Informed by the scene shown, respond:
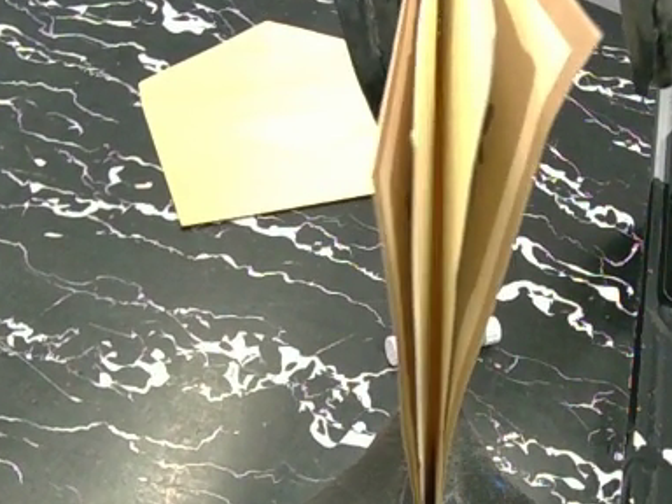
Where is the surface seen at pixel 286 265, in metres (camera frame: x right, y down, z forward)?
(-0.033, 0.010, 0.539)

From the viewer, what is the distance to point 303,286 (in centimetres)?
53.2

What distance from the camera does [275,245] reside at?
0.546 metres

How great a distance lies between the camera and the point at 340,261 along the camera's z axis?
1.798 ft

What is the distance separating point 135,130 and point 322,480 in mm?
288

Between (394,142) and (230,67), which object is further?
(230,67)

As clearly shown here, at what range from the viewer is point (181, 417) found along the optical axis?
0.467 m

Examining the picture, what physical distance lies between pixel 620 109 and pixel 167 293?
1.475 feet

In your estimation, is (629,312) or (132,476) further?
(629,312)

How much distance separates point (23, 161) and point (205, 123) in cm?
12.6

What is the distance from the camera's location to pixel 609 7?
791 mm

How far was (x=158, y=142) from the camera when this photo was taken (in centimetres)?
57.5

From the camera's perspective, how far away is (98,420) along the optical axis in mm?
458

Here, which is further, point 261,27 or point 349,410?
point 261,27

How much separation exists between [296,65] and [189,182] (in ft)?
0.486

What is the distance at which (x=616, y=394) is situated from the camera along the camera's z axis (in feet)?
1.730

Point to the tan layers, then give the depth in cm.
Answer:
(469, 161), 8.7 cm

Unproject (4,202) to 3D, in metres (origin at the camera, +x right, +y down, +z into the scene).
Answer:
(-0.212, -0.030, 0.528)
